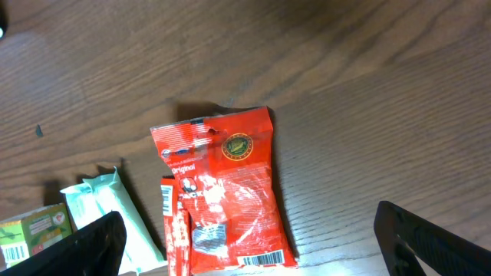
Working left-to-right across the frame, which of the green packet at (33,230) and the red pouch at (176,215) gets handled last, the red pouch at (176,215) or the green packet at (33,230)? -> the red pouch
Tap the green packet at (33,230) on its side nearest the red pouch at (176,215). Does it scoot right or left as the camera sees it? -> left
